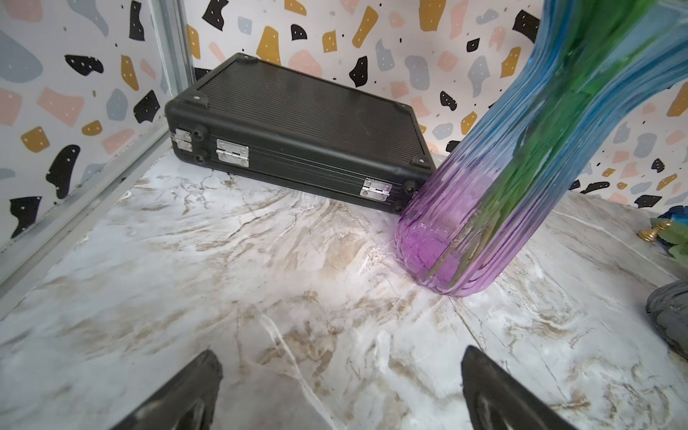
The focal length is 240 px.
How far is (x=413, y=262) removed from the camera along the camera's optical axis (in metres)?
0.230

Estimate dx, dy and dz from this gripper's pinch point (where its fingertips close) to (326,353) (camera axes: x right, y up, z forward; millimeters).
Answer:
(-10, -40, 83)

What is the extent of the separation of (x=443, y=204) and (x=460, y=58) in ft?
1.053

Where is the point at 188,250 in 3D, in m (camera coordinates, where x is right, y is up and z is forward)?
(-0.129, -0.021, 0.205)

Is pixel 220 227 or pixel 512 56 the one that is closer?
pixel 220 227

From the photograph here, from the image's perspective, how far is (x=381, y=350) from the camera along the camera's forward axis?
0.624 feet

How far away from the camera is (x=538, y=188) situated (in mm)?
166

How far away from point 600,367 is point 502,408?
0.901ft

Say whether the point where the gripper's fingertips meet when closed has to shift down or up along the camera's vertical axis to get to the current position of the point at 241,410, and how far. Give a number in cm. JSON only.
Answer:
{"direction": "down", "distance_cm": 5.6}

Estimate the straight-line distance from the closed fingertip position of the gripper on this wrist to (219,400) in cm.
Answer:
10.2

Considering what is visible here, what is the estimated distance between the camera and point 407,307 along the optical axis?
0.222 meters

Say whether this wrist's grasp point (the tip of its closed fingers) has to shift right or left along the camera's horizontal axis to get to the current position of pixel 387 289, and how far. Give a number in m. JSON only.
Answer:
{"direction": "right", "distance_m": 0.045}

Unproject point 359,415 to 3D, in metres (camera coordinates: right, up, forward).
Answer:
(0.013, -0.118, 0.159)

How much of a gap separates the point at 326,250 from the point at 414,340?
0.357 feet

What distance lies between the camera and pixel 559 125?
5.62 inches

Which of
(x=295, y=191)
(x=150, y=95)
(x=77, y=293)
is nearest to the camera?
(x=77, y=293)

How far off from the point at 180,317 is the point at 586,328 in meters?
0.394

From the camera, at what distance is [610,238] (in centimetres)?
41.3

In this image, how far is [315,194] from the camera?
29.1 centimetres

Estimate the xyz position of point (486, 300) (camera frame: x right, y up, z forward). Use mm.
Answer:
(154, -75, 252)

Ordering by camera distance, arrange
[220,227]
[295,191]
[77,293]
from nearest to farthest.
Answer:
[77,293]
[220,227]
[295,191]

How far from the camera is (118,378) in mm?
141

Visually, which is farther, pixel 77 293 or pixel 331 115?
pixel 331 115

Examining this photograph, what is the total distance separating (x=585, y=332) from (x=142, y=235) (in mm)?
445

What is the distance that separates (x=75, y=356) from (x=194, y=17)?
0.409m

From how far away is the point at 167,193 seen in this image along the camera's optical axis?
0.784 feet

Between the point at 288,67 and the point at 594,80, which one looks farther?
the point at 288,67
